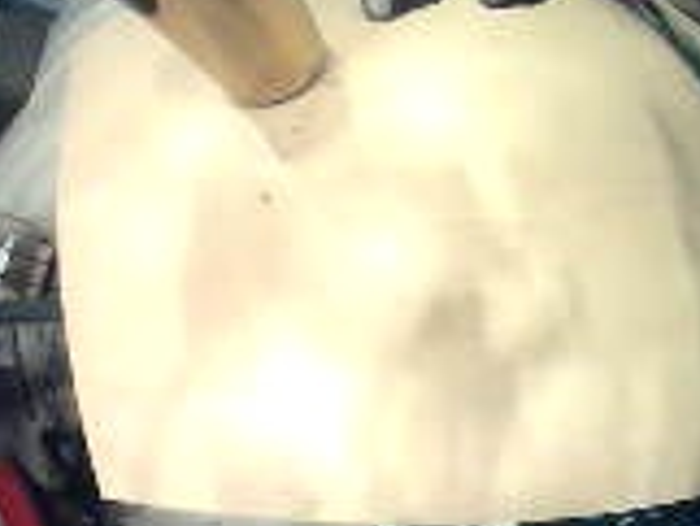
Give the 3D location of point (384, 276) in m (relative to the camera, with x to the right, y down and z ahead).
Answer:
(0.027, 0.010, 0.268)

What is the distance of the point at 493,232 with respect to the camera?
0.263 metres

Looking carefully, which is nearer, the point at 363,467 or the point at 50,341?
the point at 363,467

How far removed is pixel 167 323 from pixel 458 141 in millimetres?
312

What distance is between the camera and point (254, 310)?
28.0 centimetres

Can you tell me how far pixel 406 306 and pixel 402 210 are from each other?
0.250 ft

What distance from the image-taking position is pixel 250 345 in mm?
274

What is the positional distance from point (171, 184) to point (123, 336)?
17.3cm

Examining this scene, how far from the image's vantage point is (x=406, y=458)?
233mm

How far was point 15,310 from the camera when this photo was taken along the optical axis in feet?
2.352

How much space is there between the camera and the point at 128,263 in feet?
1.035

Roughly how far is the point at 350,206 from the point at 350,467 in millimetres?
219

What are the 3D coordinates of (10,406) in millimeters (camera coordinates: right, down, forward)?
(-1931, 605, 1105)

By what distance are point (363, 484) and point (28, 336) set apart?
1920 millimetres

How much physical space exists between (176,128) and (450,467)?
0.425m

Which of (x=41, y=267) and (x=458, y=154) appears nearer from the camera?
(x=458, y=154)

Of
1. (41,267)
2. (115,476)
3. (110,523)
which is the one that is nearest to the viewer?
(115,476)

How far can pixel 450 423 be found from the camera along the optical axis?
235 millimetres

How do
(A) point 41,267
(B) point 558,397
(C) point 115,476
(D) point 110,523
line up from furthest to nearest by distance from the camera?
(A) point 41,267 → (D) point 110,523 → (C) point 115,476 → (B) point 558,397

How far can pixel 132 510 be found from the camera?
915 mm

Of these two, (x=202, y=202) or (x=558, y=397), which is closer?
(x=558, y=397)

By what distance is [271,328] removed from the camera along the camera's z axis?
27.4 cm

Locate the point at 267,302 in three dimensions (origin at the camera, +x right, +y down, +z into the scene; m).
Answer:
(-0.070, 0.031, 0.279)
